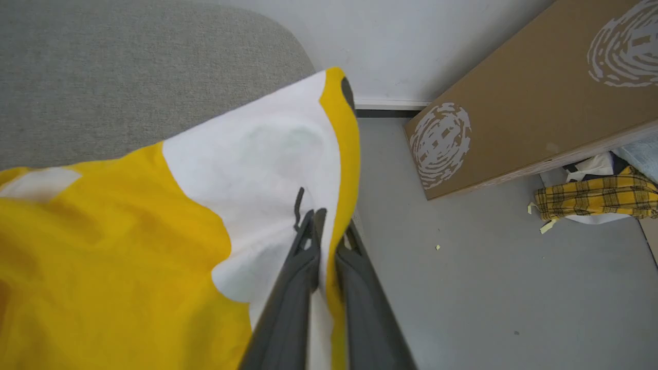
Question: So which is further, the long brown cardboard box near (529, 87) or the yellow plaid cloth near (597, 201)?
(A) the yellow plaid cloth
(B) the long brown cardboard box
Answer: A

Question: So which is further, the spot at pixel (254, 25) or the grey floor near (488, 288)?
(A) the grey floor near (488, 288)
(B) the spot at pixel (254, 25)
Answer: A

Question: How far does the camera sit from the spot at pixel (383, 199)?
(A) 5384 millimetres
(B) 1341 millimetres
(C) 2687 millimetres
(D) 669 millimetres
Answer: D

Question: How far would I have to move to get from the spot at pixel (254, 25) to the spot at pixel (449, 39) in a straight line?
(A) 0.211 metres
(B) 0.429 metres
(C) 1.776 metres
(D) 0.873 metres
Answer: B

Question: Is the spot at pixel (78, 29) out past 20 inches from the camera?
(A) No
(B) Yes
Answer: A

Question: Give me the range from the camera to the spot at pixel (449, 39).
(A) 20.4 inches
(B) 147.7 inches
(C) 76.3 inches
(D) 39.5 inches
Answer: A

